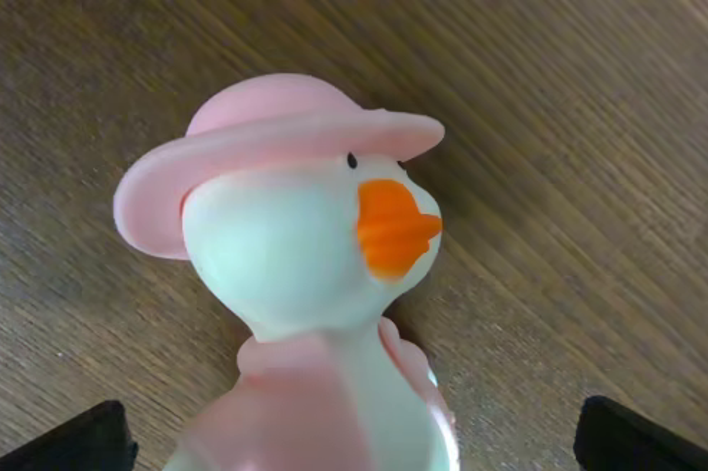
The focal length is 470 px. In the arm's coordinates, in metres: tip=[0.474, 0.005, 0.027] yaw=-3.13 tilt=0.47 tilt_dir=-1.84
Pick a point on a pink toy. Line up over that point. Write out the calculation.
Pink toy: at (276, 198)
Going straight down, the gripper lands at: (354, 424)
Gap right in the picture ≈ -0.016 m
Gap up in the picture ≈ 0.045 m
Picture right, in the arm's axes = (cos(yaw), sin(yaw)) = (cos(-3.13), sin(-3.13)) = (-1.000, -0.012)
Picture up, in the arm's axes = (-sin(yaw), cos(yaw)) = (0.012, -1.000)
Move = gap right × picture right + gap up × picture up = -0.016 × (-1.000, -0.012) + 0.045 × (0.012, -1.000) = (0.017, -0.045) m
New position = tip + move = (0.474, 0.005) + (0.017, -0.045) = (0.491, -0.040) m
Distance to move = √(0.017² + (-0.045)²) = 0.048 m
Lined up already (within 0.02 m)? 0.048 ≥ 0.02, so no
